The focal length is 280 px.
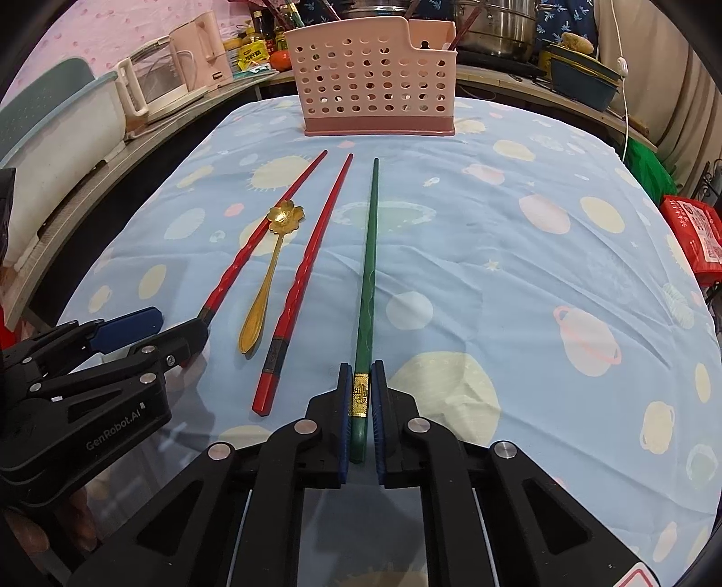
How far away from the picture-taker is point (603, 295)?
0.440 feet

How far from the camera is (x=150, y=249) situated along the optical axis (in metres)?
0.21

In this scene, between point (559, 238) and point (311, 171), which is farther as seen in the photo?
point (311, 171)

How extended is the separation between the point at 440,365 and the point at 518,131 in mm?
353

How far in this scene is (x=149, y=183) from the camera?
0.51 metres

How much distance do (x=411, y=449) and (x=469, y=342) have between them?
0.07 metres

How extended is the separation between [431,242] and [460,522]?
156mm

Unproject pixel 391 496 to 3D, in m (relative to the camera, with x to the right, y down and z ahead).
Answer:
(0.012, 0.079, 0.095)

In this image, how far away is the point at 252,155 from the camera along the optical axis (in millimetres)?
289

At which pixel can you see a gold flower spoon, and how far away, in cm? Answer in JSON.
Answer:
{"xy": [266, 284], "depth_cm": 16.6}

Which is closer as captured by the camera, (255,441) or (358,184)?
(255,441)

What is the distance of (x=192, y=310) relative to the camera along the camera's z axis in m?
0.16

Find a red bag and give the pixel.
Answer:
(695, 230)

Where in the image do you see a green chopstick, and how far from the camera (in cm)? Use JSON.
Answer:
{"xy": [369, 252], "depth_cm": 17.0}

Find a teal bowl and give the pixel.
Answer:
[582,81]

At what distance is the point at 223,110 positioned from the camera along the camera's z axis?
47.8 cm

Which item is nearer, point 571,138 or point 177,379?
point 177,379

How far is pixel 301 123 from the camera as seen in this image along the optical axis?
0.34 metres

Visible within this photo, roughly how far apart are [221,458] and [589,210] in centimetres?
30.1

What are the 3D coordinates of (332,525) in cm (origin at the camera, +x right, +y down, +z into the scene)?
(-1.3, 9.2, 8.9)

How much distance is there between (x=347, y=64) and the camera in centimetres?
21.7

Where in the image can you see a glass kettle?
(158,86)

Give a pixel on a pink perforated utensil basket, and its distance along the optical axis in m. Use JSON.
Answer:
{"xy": [374, 86], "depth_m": 0.235}
